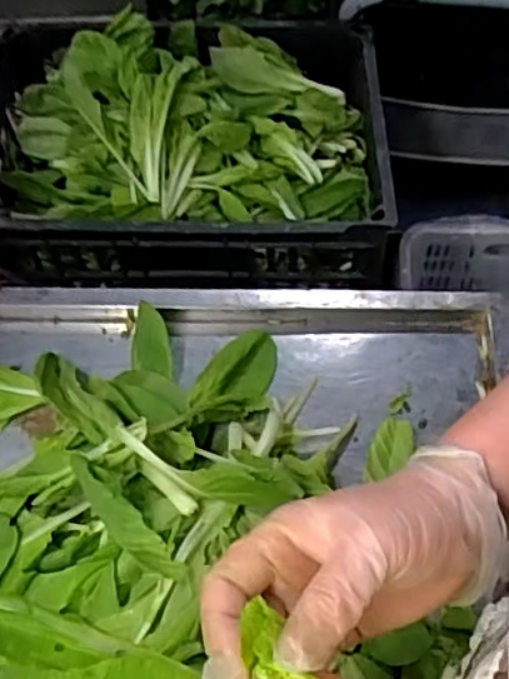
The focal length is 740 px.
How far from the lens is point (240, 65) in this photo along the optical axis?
0.92 m

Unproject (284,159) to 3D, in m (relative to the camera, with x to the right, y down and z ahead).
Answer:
(0.038, -0.198, 0.889)

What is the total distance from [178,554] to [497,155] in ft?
3.15

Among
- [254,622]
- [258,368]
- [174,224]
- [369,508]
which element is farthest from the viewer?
[174,224]

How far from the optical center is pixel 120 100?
89.0 centimetres

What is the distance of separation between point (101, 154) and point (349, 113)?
0.30 m

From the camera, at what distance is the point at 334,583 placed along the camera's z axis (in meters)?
0.28

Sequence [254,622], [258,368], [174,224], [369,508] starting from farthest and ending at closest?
[174,224] → [258,368] → [369,508] → [254,622]

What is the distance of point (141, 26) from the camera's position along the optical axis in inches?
37.27

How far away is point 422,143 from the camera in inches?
47.13

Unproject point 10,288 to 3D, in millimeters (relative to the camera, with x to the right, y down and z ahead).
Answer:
(-199, -37, 647)

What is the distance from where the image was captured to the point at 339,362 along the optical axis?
2.020 feet

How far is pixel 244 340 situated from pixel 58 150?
42.2cm

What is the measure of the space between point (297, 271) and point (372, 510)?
61.9 cm

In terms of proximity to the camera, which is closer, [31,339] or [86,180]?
[31,339]

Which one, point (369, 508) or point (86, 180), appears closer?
point (369, 508)

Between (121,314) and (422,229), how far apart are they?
0.75 metres

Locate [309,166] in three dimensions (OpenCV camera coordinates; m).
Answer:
(0.067, -0.190, 0.886)

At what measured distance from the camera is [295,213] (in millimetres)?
875

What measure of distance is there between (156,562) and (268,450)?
135 millimetres

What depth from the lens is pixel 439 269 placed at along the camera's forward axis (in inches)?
52.43

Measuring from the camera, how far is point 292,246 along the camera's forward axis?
86.2 cm
